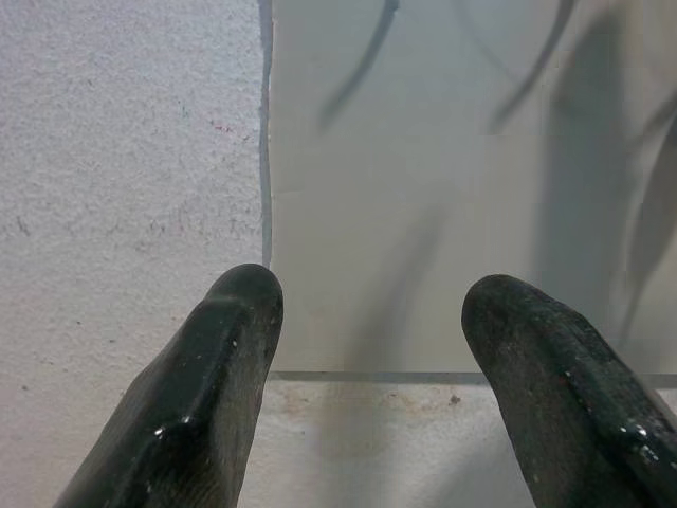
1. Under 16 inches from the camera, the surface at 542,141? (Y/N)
Y
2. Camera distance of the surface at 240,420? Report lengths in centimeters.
about 7.3 centimeters
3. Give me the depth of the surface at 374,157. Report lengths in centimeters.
about 17.2 centimeters
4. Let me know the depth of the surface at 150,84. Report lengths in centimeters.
about 16.0 centimeters
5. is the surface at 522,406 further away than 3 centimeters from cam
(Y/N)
Y
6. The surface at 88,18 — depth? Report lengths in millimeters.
about 151 millimeters
